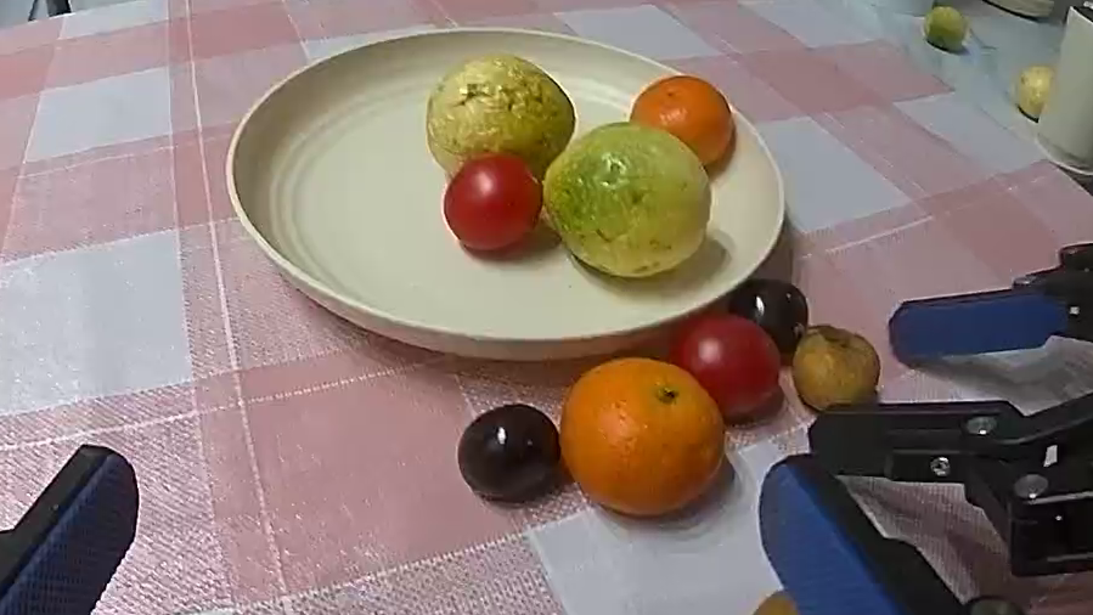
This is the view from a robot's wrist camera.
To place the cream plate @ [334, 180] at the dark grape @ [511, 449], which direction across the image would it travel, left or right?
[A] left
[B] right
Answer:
[B]
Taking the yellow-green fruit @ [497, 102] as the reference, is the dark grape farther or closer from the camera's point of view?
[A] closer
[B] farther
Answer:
[A]
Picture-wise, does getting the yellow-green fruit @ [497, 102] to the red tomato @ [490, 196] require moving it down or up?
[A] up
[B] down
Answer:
[B]
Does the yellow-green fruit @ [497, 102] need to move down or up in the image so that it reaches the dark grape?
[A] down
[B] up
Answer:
[A]
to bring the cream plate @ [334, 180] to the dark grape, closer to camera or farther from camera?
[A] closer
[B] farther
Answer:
[A]
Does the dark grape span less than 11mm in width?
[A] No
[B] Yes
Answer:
[A]
